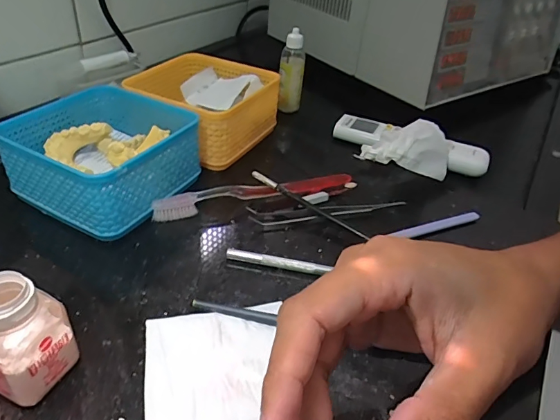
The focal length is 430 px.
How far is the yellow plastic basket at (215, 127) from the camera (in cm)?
48.0
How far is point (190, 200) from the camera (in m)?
0.381
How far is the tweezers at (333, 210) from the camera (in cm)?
37.9
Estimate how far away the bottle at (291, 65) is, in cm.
58.1
